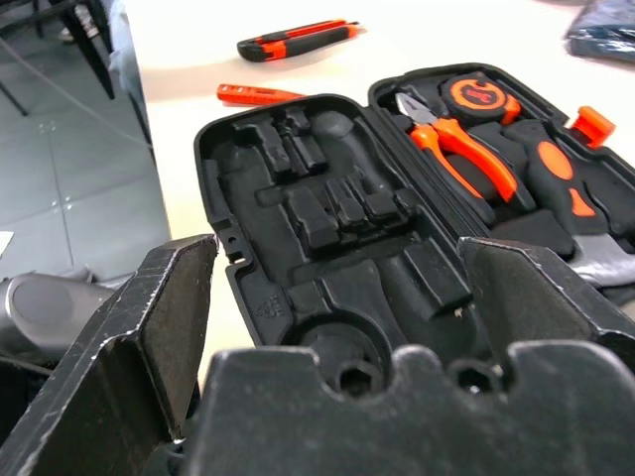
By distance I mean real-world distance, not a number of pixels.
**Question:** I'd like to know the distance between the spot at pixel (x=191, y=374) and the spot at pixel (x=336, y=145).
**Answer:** 26cm

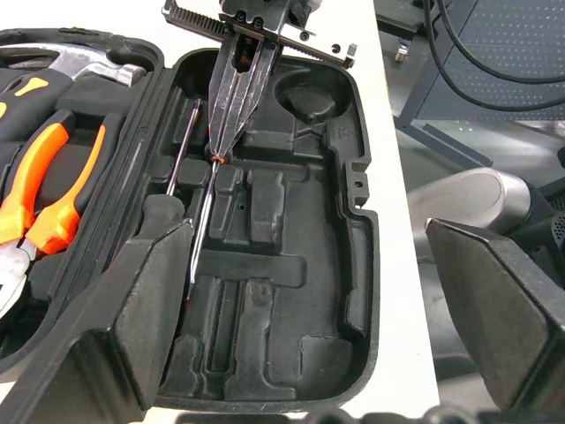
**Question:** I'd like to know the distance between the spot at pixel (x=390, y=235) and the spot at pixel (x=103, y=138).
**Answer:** 19cm

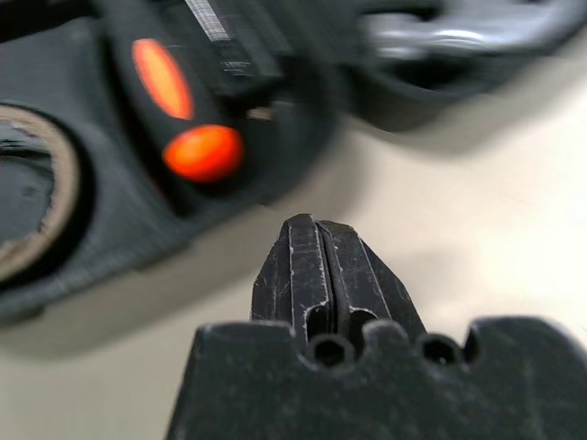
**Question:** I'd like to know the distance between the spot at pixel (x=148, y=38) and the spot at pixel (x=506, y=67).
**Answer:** 13cm

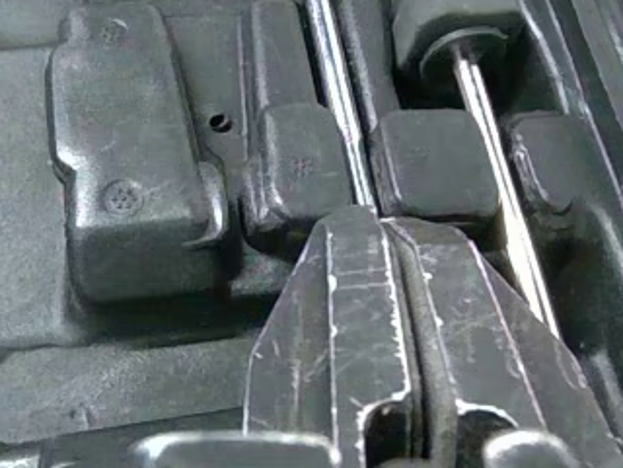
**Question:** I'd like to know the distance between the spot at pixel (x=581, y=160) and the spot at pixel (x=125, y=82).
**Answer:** 7cm

